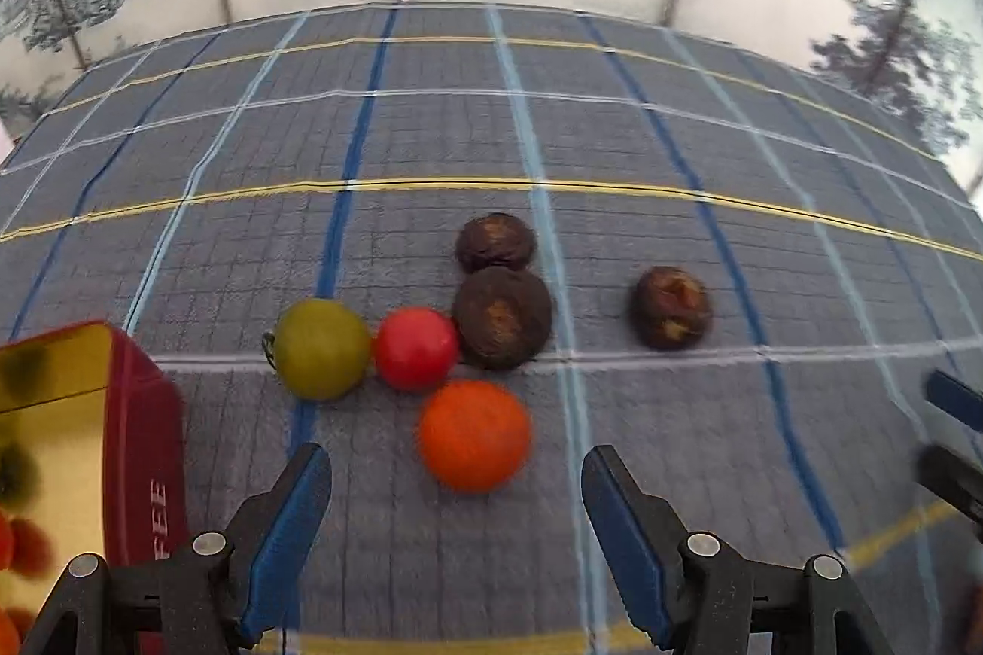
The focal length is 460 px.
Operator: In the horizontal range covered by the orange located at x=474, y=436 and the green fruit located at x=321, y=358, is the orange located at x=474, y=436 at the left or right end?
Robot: right
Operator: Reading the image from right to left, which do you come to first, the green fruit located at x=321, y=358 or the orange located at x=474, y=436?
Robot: the orange
